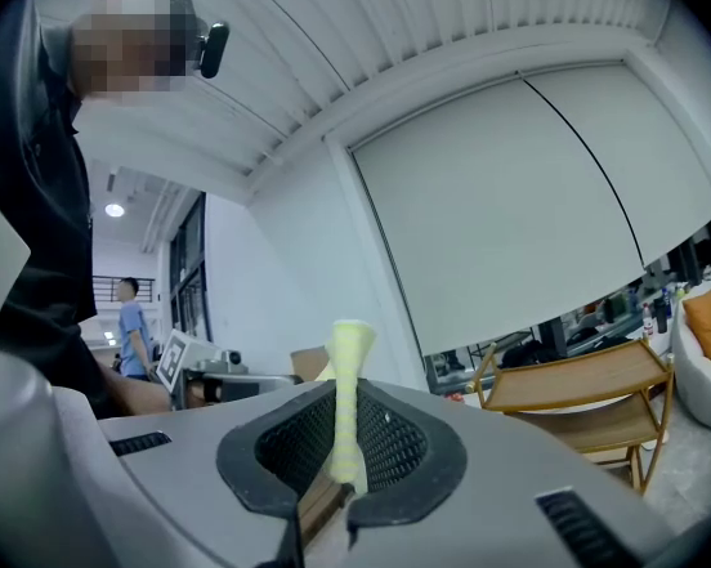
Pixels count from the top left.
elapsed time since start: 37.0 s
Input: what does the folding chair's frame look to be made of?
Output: Wood, or something wood-coloured
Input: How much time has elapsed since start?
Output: 37.0 s have elapsed since start.
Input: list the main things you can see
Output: Gripper, yellow patterned item, folding chair, two people, large pale screen, orange cushion, bottles
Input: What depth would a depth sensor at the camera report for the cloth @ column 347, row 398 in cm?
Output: Close to 9.6cm.
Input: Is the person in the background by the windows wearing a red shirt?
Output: No, the shirt is blue.
